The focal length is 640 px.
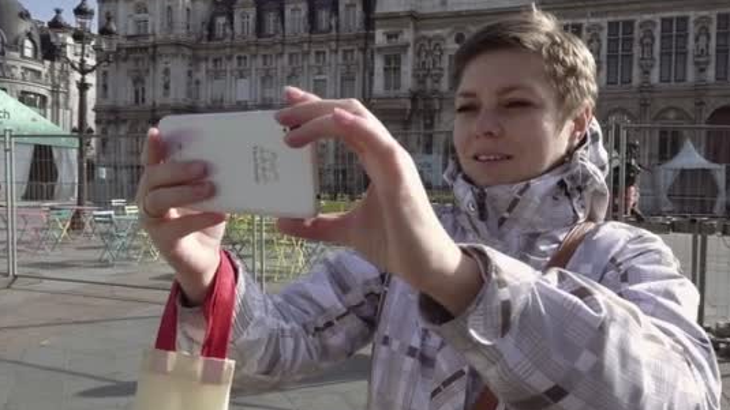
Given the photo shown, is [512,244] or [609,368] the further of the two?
[512,244]

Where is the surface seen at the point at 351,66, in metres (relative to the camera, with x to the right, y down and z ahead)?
(-0.82, -8.44, 38.82)

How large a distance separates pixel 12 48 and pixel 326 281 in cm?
6963

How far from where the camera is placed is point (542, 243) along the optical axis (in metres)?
1.15

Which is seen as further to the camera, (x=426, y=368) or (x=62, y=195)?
(x=62, y=195)

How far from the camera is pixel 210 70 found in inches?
1661

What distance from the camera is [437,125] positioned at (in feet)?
113

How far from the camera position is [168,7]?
136 ft

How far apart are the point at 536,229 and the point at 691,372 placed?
0.38 m

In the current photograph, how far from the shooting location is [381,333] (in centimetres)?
123

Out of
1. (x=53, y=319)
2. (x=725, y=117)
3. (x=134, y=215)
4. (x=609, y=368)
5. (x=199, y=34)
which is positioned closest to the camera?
(x=609, y=368)

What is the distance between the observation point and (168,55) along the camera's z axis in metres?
41.7

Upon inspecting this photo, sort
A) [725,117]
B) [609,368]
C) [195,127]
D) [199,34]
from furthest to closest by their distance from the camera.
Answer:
[199,34], [725,117], [195,127], [609,368]

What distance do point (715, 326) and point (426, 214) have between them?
18.9 feet

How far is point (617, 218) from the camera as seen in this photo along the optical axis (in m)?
5.49

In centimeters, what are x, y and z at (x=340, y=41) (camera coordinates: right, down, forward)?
(-150, -1001, 3915)

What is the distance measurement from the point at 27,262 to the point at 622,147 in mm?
9485

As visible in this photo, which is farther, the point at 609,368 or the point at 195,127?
the point at 195,127

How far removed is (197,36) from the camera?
4289 cm

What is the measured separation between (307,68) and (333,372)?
3699 cm

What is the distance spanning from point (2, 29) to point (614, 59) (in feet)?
184

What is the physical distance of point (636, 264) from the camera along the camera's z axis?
3.37 ft

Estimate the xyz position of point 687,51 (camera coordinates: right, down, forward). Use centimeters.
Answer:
(1506, -721, 2990)
